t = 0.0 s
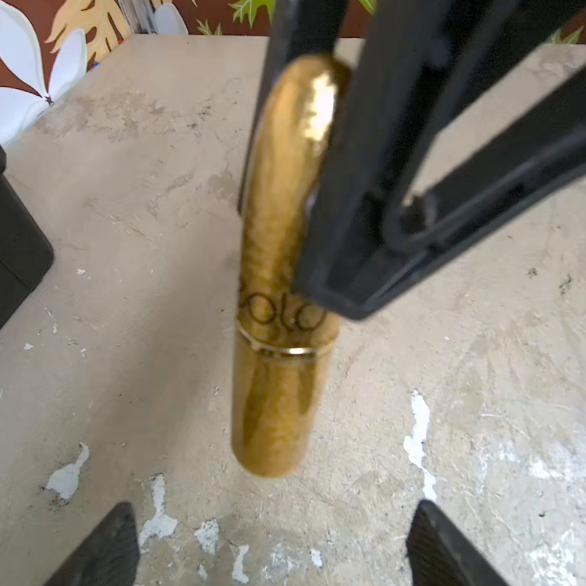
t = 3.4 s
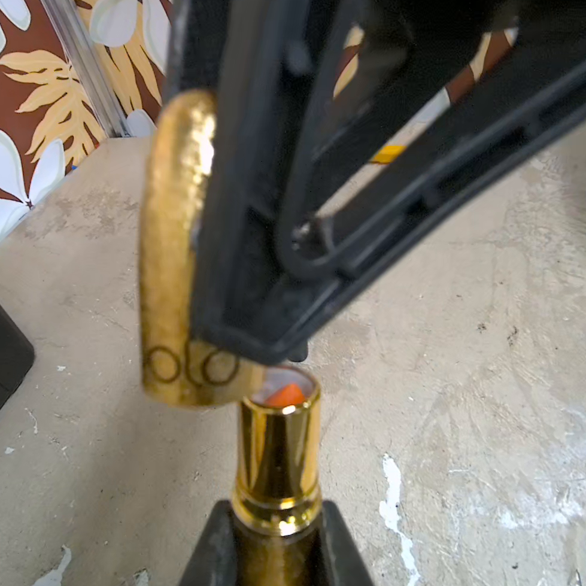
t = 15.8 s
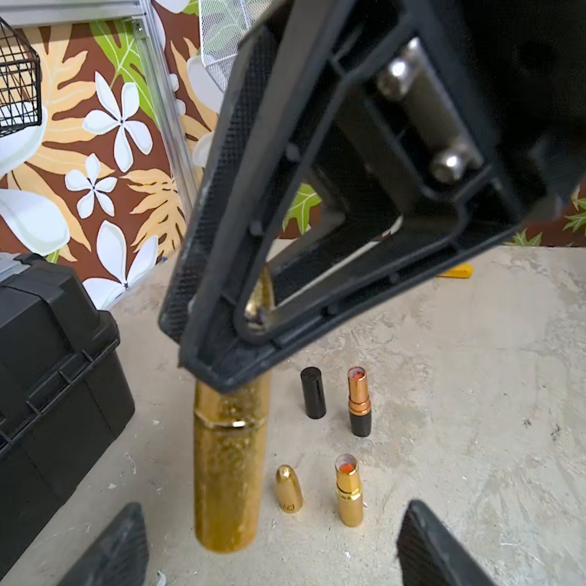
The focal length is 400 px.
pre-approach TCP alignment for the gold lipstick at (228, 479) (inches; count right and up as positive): [-0.5, 0.3]
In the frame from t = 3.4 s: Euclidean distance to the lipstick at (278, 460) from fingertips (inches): 1.2
